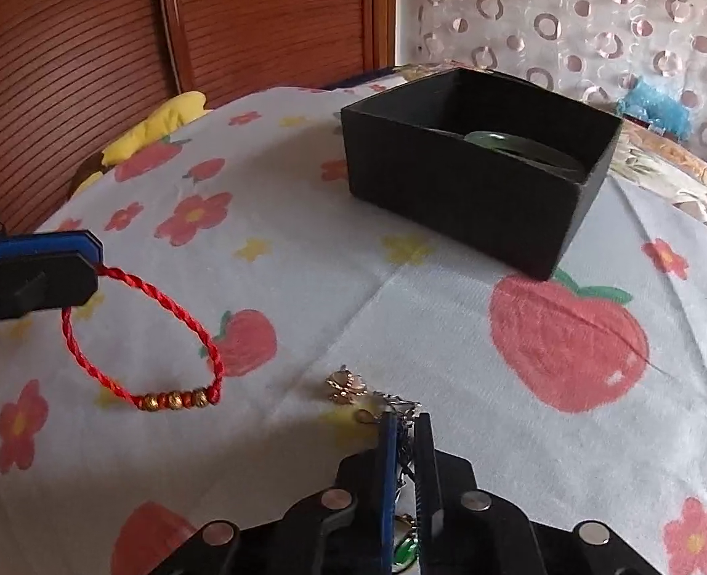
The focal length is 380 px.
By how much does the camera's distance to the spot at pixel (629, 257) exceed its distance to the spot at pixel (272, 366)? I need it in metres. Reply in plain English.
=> About 0.025 meters.
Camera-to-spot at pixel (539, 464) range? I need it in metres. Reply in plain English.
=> The depth is 0.109 meters.
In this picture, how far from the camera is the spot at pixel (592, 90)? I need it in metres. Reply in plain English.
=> Maybe 1.463 meters.
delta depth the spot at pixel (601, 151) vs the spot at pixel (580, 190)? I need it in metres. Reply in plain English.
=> 0.069 meters.
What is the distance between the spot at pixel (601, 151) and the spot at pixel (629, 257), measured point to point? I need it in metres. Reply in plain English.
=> Estimated: 0.074 meters.
